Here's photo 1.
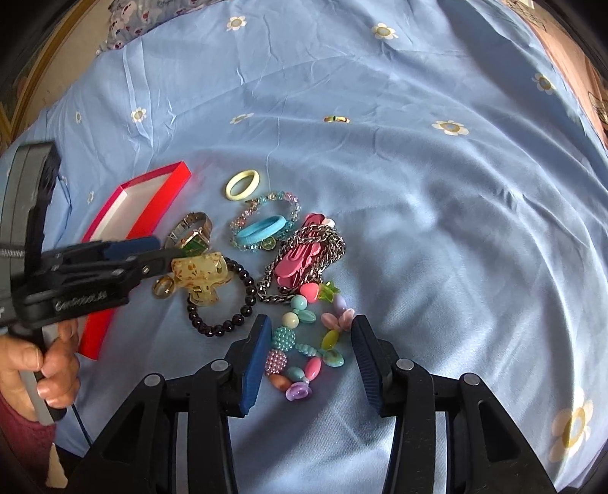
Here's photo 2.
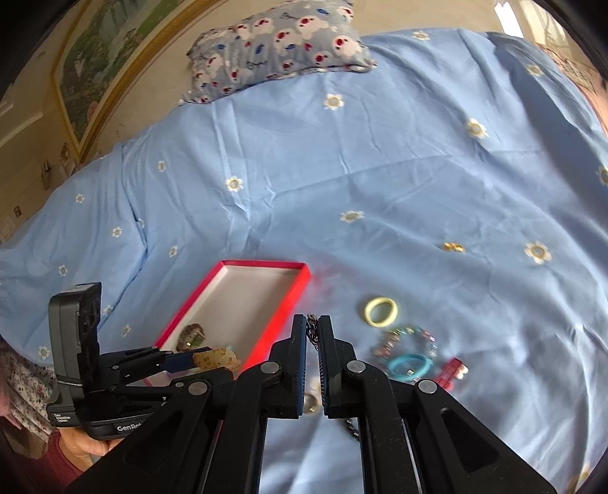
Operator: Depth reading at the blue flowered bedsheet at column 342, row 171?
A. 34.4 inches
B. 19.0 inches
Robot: B. 19.0 inches
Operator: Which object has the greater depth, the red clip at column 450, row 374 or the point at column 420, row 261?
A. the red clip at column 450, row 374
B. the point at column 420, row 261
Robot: B. the point at column 420, row 261
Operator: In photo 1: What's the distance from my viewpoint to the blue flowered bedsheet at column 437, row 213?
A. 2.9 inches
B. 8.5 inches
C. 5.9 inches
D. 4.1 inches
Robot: C. 5.9 inches
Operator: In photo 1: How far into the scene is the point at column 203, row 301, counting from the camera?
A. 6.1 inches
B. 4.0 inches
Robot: A. 6.1 inches
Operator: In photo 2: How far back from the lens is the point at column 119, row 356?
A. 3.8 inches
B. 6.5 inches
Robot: B. 6.5 inches
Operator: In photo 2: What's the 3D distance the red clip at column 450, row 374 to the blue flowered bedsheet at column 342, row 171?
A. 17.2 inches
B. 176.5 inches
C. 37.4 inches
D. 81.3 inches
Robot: A. 17.2 inches
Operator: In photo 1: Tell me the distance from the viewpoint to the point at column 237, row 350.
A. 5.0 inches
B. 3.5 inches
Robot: B. 3.5 inches
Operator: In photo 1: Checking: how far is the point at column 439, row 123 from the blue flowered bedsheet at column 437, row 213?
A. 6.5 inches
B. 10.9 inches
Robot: A. 6.5 inches
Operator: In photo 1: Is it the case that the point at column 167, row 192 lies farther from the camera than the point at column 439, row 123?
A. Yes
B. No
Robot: A. Yes
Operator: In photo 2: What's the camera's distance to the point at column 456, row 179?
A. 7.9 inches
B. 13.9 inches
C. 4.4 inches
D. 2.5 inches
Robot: B. 13.9 inches
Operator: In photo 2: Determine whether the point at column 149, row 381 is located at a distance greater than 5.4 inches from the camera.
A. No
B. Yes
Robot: B. Yes
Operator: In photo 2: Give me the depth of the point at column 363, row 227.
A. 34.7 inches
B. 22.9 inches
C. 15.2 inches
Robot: C. 15.2 inches
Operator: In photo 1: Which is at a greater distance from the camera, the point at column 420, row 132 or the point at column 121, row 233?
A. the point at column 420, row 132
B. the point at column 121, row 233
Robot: B. the point at column 121, row 233
